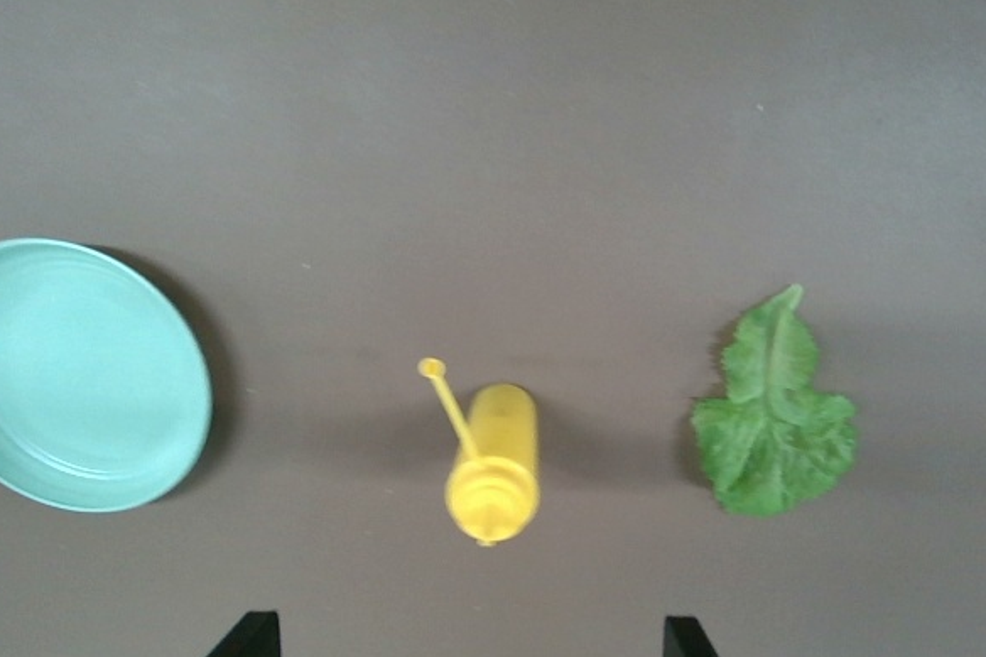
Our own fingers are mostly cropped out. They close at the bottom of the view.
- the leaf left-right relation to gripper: right
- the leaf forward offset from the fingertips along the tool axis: 31 centimetres
